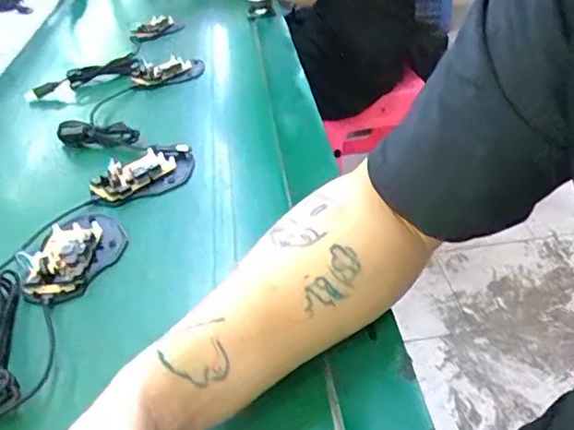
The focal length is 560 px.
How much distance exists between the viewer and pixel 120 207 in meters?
0.536

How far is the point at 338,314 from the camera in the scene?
0.337 meters

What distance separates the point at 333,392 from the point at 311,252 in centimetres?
8.6

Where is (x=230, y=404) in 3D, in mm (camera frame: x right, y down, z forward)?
(-31, 102, 304)

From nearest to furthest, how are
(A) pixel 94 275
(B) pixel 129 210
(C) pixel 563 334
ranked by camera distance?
(A) pixel 94 275
(B) pixel 129 210
(C) pixel 563 334

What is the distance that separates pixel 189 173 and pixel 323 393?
304mm

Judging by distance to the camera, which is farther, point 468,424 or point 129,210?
point 468,424

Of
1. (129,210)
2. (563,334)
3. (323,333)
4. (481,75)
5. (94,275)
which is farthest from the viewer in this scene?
(563,334)

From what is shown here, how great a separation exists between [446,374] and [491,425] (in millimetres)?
153

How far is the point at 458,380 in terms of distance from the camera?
4.136ft

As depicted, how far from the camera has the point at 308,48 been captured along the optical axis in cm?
119.1

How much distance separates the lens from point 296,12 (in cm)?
106.4

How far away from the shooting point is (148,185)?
0.559 metres

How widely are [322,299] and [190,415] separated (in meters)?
0.098

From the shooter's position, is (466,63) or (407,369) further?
(407,369)

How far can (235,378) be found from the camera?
0.993 ft

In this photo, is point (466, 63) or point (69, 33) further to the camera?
point (69, 33)

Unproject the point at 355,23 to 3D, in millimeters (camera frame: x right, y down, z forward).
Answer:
(154, -429, 1266)

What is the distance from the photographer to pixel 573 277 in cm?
146.5

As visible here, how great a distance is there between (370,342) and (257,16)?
0.764 meters

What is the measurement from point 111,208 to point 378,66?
1.013 m

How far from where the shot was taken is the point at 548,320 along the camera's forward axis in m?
1.346

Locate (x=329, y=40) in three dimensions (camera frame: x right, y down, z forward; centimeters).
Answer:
(9.4, -38.3, 123.7)
